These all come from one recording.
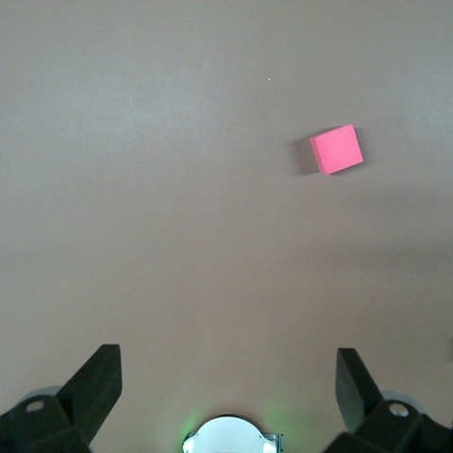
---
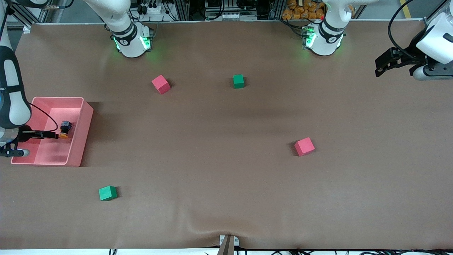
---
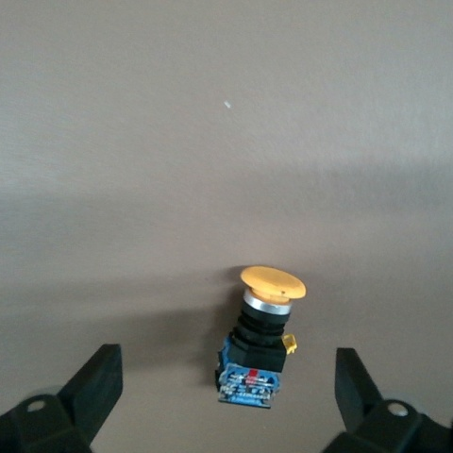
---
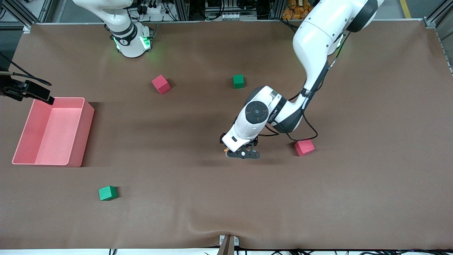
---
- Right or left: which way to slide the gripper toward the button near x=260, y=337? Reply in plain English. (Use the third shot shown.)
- Easy: right.
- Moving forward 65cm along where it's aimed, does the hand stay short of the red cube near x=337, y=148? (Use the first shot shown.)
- nope
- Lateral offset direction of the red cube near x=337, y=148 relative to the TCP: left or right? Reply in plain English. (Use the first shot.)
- For the red cube near x=337, y=148, it's right.
